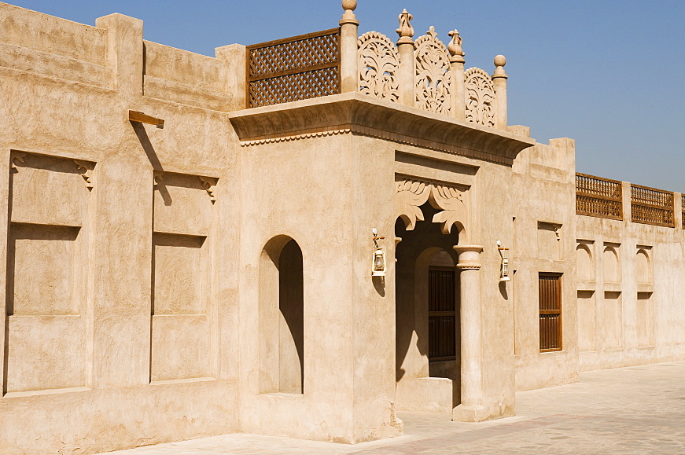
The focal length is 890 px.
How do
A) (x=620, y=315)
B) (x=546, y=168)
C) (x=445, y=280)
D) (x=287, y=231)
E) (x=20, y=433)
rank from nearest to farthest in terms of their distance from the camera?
(x=20, y=433)
(x=287, y=231)
(x=445, y=280)
(x=546, y=168)
(x=620, y=315)

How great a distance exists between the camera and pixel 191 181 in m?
12.4

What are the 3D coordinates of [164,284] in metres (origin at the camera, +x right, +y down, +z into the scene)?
(-2.39, 0.76, 12.05)

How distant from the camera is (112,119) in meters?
11.3

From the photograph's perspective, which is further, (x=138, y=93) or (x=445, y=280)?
(x=445, y=280)

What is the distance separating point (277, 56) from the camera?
1284 cm

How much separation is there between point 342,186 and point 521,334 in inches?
324

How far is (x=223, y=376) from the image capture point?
12.5 meters

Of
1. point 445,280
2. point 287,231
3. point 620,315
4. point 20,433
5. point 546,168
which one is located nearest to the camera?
point 20,433

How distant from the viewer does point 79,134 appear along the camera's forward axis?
10925 millimetres

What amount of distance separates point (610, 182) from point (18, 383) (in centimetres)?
1797

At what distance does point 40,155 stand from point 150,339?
274 centimetres

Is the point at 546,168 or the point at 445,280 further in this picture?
the point at 546,168

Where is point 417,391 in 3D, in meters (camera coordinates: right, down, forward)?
(1.25, 2.72, 14.76)

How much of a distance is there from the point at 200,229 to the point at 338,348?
103 inches

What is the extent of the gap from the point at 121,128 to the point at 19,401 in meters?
3.56

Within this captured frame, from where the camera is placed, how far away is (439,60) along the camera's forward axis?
13.4 metres

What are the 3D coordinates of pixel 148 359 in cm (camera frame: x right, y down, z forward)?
(-249, 170, 1154)

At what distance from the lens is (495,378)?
13812mm

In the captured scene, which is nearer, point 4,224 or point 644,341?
point 4,224

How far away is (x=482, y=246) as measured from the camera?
13.8 metres

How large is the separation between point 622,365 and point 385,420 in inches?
558

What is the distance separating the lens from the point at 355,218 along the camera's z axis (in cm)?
1173
